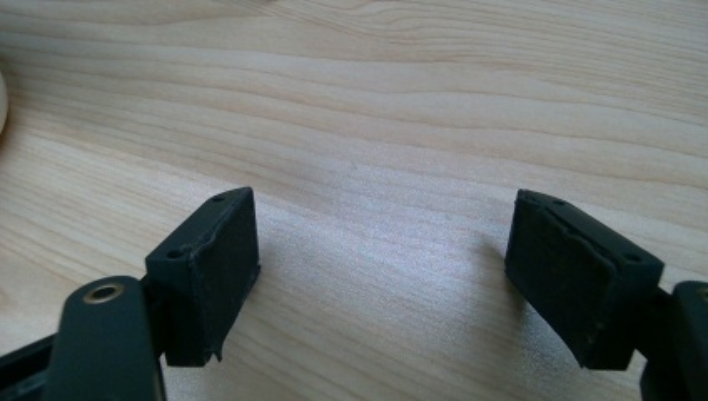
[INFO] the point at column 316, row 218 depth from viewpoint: 11.1 centimeters
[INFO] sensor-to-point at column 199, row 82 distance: 13.7 centimeters
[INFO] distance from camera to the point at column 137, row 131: 12.6 centimeters
